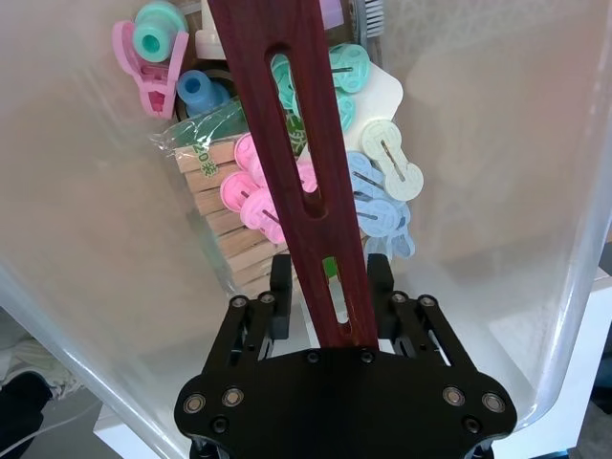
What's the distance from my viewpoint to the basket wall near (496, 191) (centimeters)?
Maybe 29.4 centimeters.
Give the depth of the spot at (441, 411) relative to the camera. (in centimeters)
10.4 centimeters from the camera.
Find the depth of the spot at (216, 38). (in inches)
The depth is 7.8 inches.
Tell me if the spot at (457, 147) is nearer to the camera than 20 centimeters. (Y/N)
N
